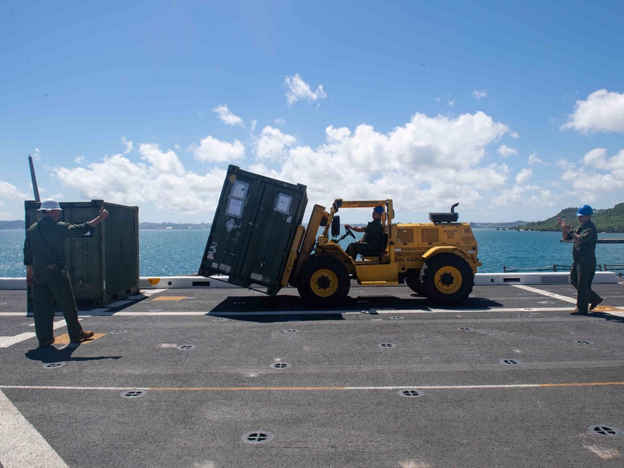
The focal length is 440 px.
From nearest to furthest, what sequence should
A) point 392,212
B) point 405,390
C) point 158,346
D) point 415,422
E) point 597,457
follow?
point 597,457 → point 415,422 → point 405,390 → point 158,346 → point 392,212

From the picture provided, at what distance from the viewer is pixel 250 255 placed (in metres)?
10.1

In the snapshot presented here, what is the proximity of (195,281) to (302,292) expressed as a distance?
4666 mm

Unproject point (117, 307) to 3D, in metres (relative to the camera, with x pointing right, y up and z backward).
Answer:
(-4.36, -1.66, -10.14)

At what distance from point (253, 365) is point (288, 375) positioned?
640 millimetres

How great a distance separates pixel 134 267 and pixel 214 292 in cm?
220

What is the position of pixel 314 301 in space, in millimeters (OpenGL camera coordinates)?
(69, -1540, -10159)

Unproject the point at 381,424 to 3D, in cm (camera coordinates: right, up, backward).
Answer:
(64, -174, -404)

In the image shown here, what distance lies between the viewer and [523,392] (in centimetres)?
477

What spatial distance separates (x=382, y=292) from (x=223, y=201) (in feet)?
17.1

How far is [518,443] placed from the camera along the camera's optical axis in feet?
12.0

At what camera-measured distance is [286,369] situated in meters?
5.64

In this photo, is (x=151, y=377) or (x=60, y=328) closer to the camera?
(x=151, y=377)

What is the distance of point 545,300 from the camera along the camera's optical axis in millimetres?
10601

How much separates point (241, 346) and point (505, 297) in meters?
7.42

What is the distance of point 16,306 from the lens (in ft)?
33.6

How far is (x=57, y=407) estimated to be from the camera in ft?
14.9

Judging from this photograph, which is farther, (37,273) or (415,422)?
(37,273)

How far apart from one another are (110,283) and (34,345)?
3.74m

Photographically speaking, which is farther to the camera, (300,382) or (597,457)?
(300,382)

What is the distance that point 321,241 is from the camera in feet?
34.4

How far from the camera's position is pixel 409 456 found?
3484mm

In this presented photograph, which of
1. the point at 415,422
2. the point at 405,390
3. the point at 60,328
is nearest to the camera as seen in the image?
the point at 415,422
